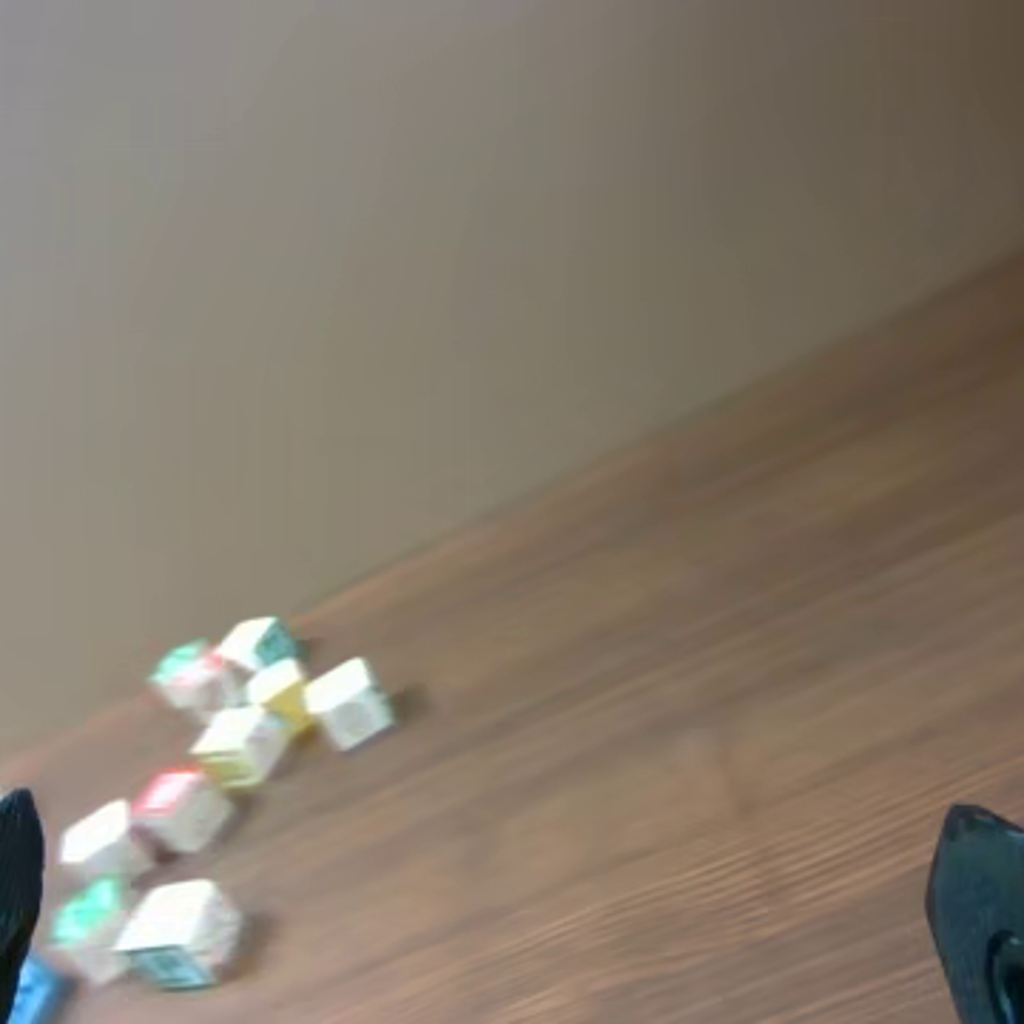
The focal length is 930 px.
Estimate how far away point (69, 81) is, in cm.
51.9
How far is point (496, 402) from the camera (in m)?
0.612
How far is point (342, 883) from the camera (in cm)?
38.7
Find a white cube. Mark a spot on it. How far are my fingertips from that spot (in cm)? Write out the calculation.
Where the fingertips would meet: at (484, 848), depth ≈ 9.5 cm
White cube: at (183, 934), depth ≈ 36.0 cm
Ahead = object depth − fingertip depth = 36.0 − 9.5 = 26.5 cm
Right of the fingertips ≈ -11.9 cm
Down from the fingertips ≈ 13.2 cm
Distance = √(ahead² + right² + down²) = √(26.5² + (-11.9)² + 13.2²) = 31.9 cm
